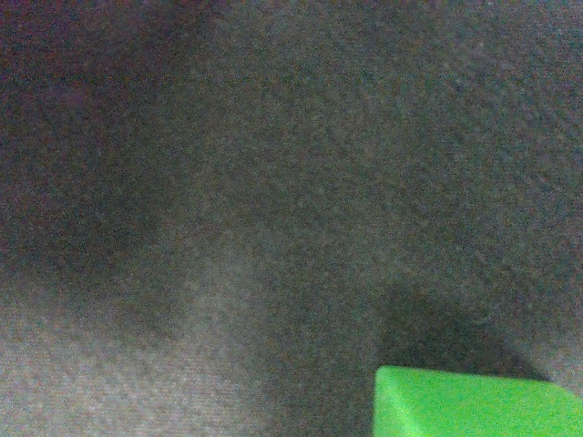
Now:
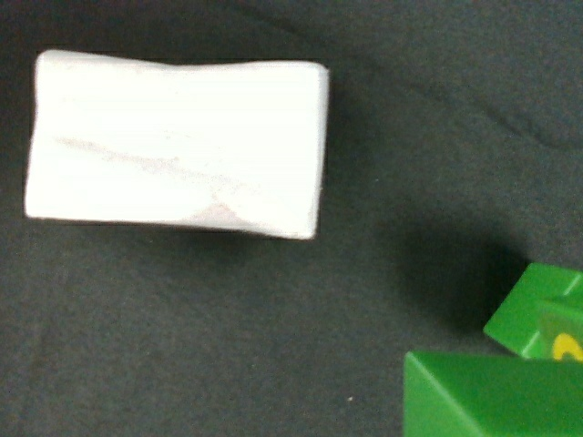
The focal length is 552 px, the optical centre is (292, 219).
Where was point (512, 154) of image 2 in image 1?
out of view
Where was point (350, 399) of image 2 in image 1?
out of view
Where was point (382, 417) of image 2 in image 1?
out of view
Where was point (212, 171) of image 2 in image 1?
out of view
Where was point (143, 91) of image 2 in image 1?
out of view
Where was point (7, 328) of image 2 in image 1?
out of view
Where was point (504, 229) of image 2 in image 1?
out of view
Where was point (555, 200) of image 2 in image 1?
out of view
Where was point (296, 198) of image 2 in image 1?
out of view
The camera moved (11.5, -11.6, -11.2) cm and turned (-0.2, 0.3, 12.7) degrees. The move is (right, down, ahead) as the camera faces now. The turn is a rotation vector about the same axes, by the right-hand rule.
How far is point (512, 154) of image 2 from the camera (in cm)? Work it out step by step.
In image 1: out of view, so can't triangulate
Estimated depth ≈ 20.4 cm
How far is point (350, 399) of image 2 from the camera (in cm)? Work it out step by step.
In image 1: out of view, so can't triangulate
Estimated depth ≈ 20.5 cm
